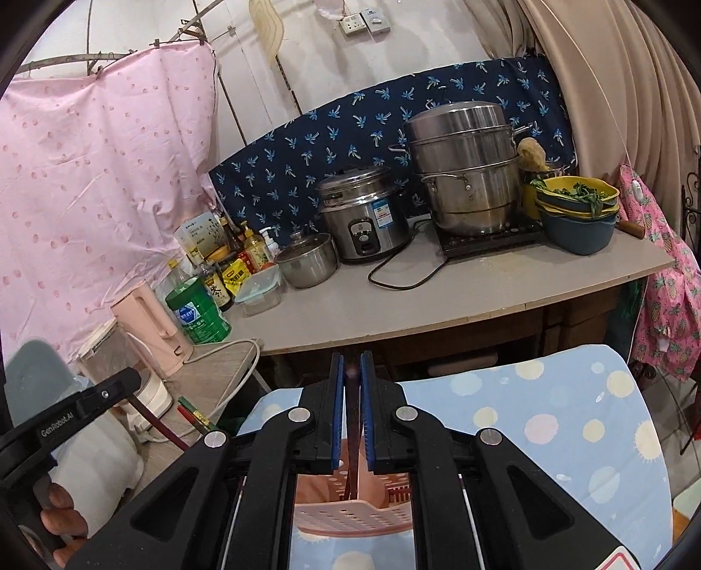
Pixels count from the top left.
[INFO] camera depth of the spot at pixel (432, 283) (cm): 59.4
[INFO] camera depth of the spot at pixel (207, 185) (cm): 98.1
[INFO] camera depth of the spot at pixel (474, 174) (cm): 51.2
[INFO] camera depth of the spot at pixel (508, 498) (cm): 4.0
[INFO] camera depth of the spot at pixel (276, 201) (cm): 104.9
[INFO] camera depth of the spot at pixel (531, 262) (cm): 51.9
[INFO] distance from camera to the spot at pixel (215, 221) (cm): 104.5
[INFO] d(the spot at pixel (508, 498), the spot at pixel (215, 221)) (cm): 124.1
